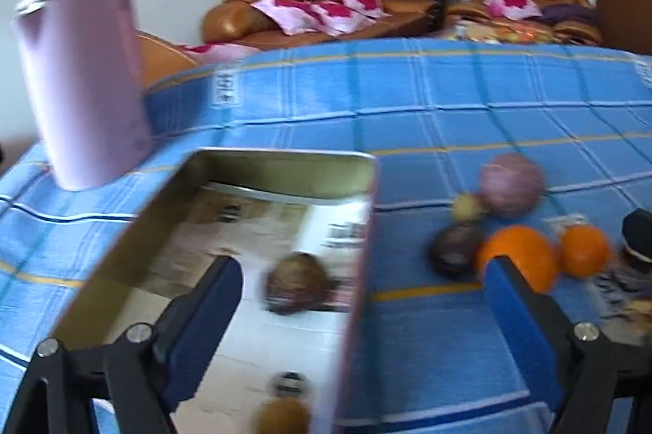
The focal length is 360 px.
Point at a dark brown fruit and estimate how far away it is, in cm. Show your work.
Pixel: (297, 282)
Edges: (264, 290), (327, 274)
Size in pixels = √((327 − 264)² + (290 − 274)²) = 65 px
True size ≈ 3.6 cm
Distance from the camera = focal length × true size / size in pixels = 360 × 3.6 / 65 = 19.9 cm
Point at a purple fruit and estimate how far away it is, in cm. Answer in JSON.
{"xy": [511, 185], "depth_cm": 22.5}
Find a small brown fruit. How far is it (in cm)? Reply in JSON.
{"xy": [283, 425], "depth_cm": 12.1}
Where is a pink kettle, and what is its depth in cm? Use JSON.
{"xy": [81, 82], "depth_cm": 26.1}
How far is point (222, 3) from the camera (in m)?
2.255
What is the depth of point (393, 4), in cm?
320.5
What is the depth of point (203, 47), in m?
1.386
